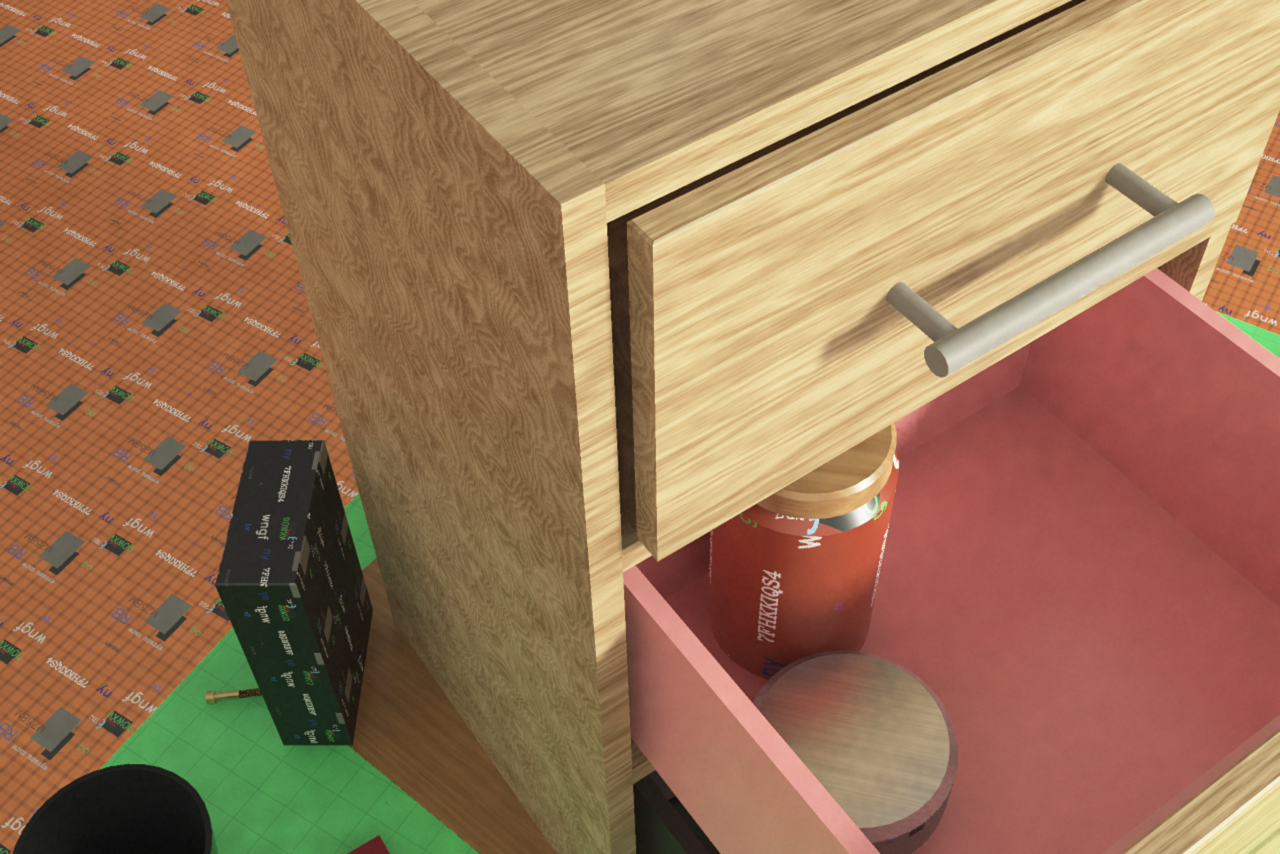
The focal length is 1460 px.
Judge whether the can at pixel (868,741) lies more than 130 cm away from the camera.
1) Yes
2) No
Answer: 2) No
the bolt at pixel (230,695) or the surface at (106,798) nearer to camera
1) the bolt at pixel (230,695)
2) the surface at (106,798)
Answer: 2) the surface at (106,798)
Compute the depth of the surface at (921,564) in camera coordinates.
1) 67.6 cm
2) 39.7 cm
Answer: 1) 67.6 cm
